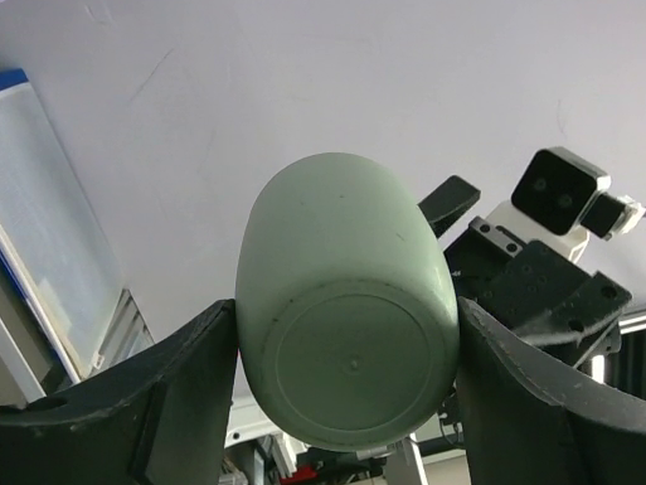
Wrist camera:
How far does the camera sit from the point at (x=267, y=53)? around 67.9 centimeters
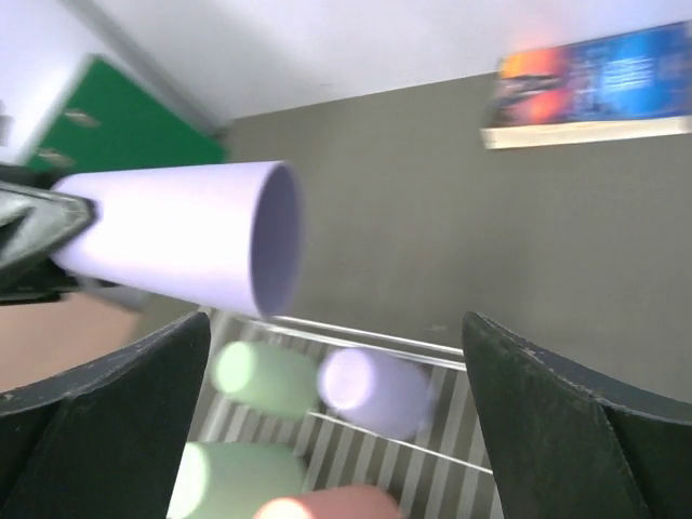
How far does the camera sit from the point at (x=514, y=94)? around 55.7 centimeters
